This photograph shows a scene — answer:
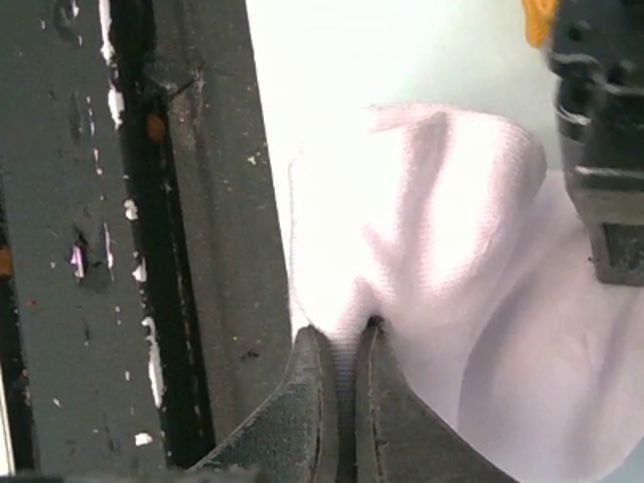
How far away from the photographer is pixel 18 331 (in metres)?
0.207

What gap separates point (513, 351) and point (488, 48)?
81 mm

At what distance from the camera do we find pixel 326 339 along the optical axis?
0.436ft

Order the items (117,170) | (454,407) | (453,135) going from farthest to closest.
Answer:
(117,170)
(454,407)
(453,135)

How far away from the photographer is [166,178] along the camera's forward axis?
21.8 cm

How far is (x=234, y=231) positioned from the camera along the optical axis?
212 millimetres

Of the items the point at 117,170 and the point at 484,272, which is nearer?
the point at 484,272

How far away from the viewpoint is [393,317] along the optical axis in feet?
0.453

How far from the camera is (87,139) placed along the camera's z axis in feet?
0.661

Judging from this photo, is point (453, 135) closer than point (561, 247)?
Yes

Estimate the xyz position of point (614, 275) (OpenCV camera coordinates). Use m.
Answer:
(0.070, 0.008, 0.162)

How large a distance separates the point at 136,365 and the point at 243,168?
66 millimetres

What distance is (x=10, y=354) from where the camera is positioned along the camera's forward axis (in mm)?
206

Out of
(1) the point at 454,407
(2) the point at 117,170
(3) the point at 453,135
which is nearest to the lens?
(3) the point at 453,135

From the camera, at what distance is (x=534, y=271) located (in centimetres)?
17.1

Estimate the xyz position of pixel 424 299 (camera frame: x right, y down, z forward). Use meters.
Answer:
(0.021, 0.012, 0.139)

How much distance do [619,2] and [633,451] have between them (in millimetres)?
127

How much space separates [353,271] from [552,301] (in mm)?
62

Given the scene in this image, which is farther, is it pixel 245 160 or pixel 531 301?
pixel 245 160

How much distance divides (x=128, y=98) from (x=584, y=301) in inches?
5.46

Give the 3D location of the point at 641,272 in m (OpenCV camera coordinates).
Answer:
(0.074, 0.007, 0.156)

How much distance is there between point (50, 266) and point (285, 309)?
0.225ft

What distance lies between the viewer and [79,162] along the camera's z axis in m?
0.202
